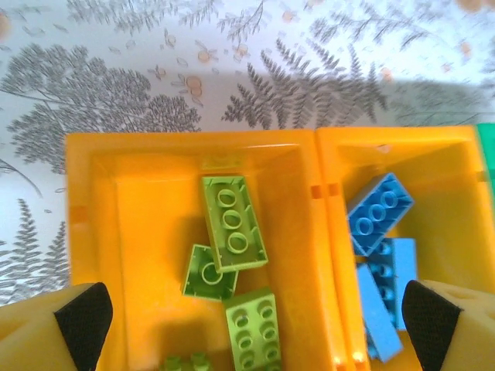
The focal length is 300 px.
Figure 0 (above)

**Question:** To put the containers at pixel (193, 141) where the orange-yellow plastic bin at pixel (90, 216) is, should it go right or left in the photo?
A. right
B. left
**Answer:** B

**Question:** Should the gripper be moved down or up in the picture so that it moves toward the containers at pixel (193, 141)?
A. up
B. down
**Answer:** A

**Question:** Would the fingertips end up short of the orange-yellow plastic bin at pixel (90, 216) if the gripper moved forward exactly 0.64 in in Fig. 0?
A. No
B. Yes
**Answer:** B

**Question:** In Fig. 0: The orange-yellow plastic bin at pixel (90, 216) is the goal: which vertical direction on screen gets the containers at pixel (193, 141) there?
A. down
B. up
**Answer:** A

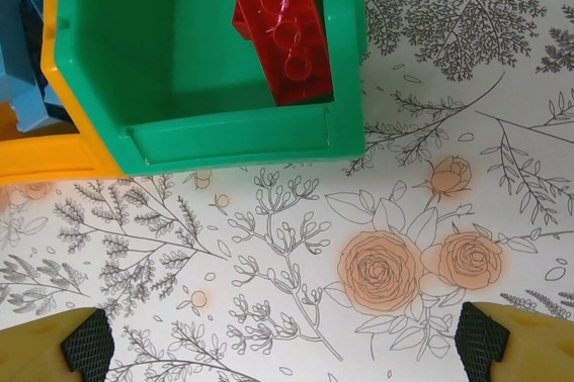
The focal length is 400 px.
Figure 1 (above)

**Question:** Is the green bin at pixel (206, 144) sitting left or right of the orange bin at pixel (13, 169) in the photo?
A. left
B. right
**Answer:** B

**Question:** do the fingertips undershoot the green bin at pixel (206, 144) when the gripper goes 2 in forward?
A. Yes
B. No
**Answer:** A

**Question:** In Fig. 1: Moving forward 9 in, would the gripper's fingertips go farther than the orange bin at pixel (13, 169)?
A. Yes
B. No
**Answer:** A

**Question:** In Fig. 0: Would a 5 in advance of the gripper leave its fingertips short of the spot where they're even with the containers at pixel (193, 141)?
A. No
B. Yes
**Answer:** A

